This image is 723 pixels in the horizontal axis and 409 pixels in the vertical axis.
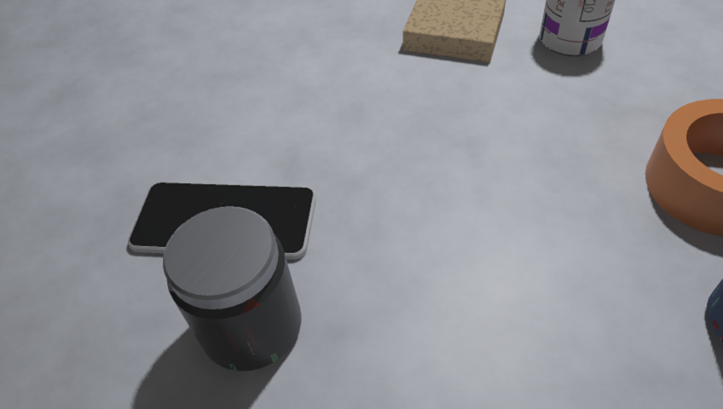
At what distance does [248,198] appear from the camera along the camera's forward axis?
1.722 feet

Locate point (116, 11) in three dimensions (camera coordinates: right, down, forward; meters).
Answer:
(-0.304, -0.239, 0.742)

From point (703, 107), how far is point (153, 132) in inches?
19.87

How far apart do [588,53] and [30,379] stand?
59.0 centimetres

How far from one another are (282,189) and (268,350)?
0.532 feet

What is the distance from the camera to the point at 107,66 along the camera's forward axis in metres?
0.672

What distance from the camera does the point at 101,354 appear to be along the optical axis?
0.448m

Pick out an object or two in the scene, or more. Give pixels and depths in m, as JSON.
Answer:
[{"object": "jar", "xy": [234, 287], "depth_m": 0.356}, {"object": "box", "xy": [454, 28], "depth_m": 0.632}]

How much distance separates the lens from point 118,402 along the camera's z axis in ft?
1.389

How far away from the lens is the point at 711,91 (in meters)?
0.584

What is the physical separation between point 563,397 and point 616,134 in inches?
10.52

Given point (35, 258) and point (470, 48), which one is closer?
point (35, 258)

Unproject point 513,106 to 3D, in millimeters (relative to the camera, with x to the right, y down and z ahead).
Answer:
(150, -96, 588)

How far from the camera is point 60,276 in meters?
0.495

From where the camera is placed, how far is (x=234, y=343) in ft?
1.288

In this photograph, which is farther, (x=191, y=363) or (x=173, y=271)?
(x=191, y=363)

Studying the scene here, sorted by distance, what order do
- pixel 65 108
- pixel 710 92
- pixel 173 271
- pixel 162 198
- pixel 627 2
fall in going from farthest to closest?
pixel 627 2, pixel 65 108, pixel 710 92, pixel 162 198, pixel 173 271

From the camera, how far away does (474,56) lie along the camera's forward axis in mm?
633
